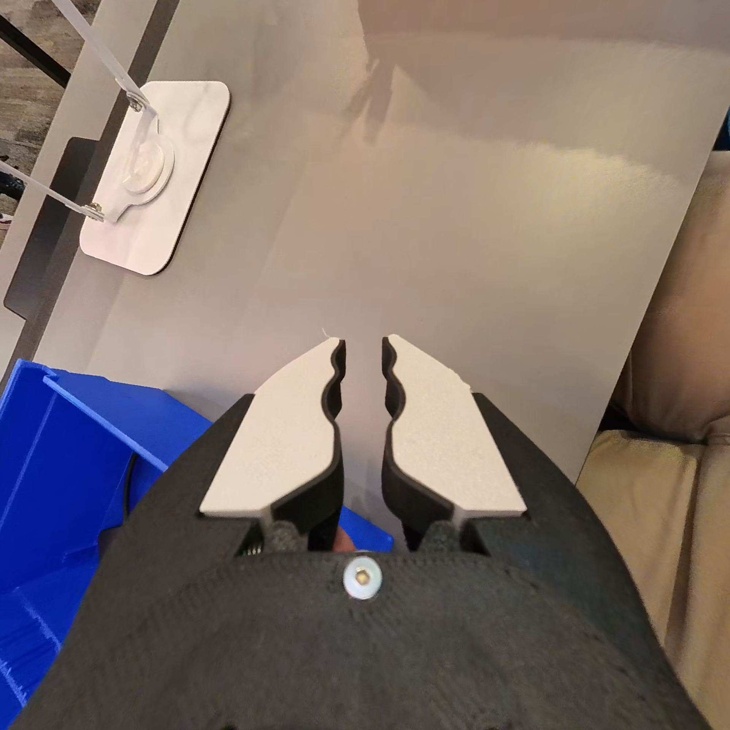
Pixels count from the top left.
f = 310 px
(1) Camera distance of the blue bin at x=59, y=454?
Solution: 25.1cm
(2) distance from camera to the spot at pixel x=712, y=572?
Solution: 16.5cm
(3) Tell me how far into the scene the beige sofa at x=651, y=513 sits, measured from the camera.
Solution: 19.9cm
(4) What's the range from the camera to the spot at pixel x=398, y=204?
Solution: 24.8cm
